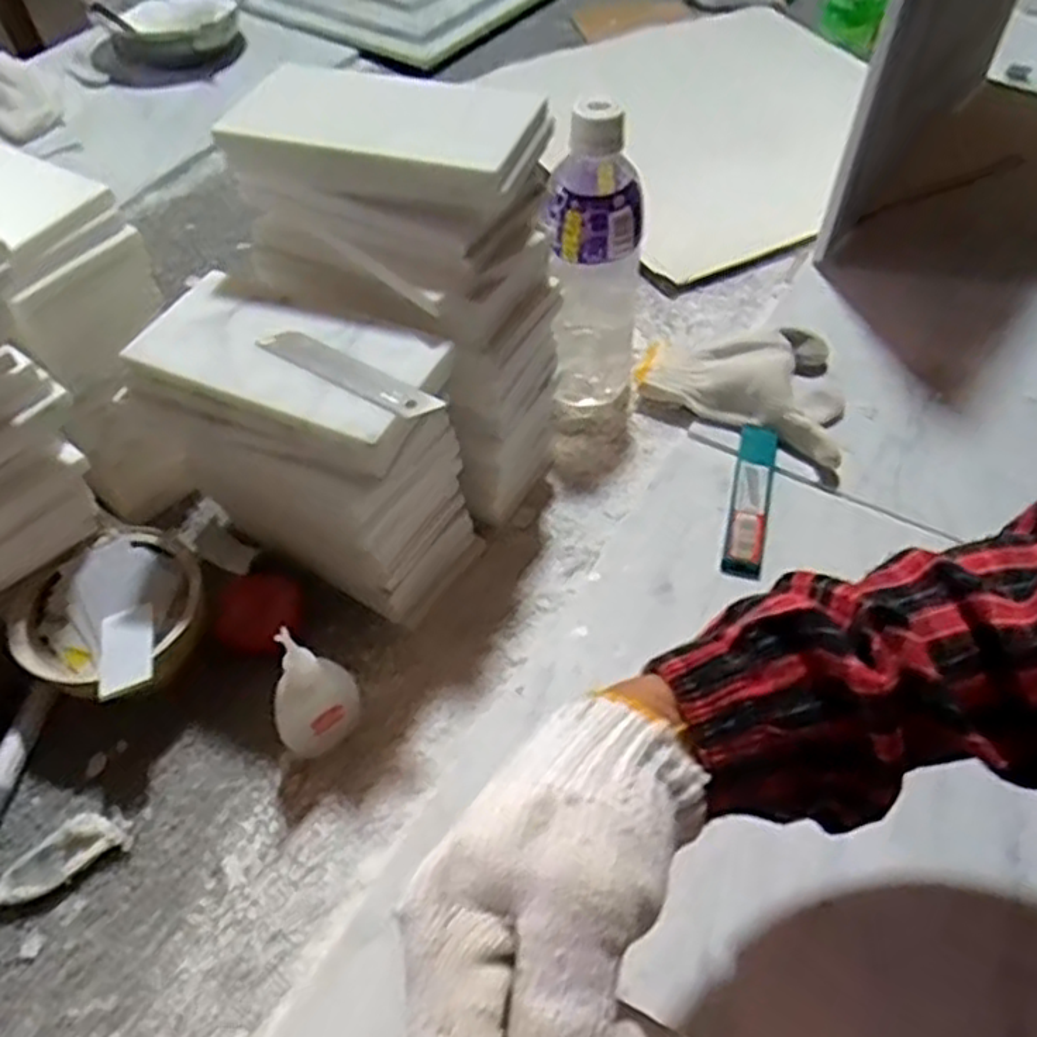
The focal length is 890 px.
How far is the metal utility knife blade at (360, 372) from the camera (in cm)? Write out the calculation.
Opposite edges: (269, 335), (431, 413)
Actual size: about 8.6 cm
Apparent size = sqrt((431 - 269)^2 + (413 - 335)^2) = 180 px
Distance = focal length * actual size / apparent size = 890 * 8.6 / 180 = 42.5 cm
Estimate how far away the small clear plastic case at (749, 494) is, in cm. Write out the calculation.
Opposite edges: (761, 427), (739, 577)
Actual size: about 9.9 cm
Apparent size = sqrt((761 - 739)^2 + (577 - 427)^2) = 152 px
Distance = focal length * actual size / apparent size = 890 * 9.9 / 152 = 58.0 cm
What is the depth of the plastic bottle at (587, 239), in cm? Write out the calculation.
Opposite edges: (593, 98), (593, 415)
Actual size: about 20.9 cm
Apparent size = 415 - 98 = 317 px
Distance = focal length * actual size / apparent size = 890 * 20.9 / 317 = 58.7 cm
